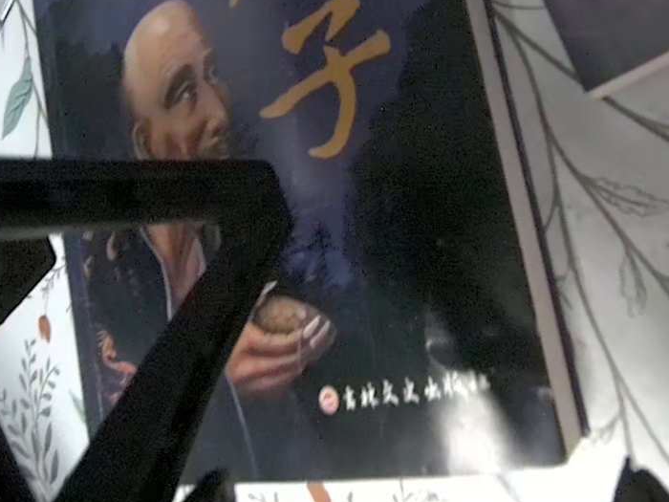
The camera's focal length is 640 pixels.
The spot at pixel [329, 72] sits deeper in the scene than the spot at pixel [172, 335], by 30mm.
Measured from the camera, the spot at pixel [475, 489] is 148mm away.
Out of the spot at pixel [107, 354] and the spot at pixel [407, 256], the one further from the camera is the spot at pixel [107, 354].
